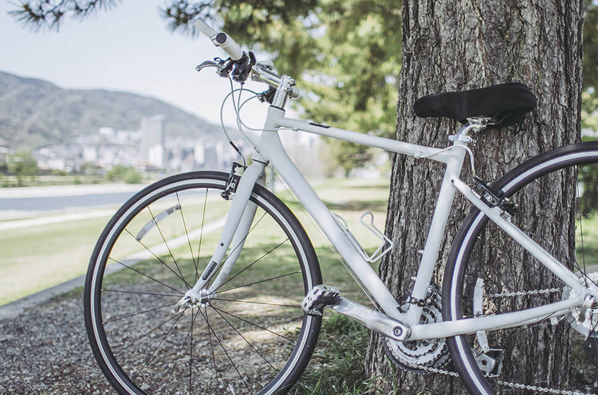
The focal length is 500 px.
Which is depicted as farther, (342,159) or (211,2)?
(342,159)

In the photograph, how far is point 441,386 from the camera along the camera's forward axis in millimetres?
1747

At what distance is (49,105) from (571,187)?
74319 mm

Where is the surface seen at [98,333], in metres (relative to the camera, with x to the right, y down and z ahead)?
(-0.73, 0.50, 1.96)

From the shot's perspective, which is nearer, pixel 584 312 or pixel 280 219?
pixel 584 312

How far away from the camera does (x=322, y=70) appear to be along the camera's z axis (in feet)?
35.9

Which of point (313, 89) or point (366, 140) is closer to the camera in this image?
point (366, 140)

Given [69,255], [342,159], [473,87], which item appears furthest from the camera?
[342,159]

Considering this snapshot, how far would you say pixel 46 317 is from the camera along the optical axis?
11.4 feet

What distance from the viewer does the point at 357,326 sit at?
251 cm

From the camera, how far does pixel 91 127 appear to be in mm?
64082

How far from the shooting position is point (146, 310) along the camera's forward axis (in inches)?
127

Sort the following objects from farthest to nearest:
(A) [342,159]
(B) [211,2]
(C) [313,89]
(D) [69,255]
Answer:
(A) [342,159], (C) [313,89], (D) [69,255], (B) [211,2]

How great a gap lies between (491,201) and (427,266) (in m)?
0.31

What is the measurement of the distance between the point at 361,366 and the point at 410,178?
2.58ft

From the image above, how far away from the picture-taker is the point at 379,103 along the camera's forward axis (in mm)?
12241

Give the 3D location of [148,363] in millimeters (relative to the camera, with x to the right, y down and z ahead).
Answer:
(-697, 782, 2494)

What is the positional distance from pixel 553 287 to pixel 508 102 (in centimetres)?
72

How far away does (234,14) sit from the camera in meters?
4.97

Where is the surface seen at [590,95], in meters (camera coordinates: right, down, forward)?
(5.19, -1.82, 8.32)

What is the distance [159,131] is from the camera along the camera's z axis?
32.3 m

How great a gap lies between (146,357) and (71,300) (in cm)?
167

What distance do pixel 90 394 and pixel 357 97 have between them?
27.9ft
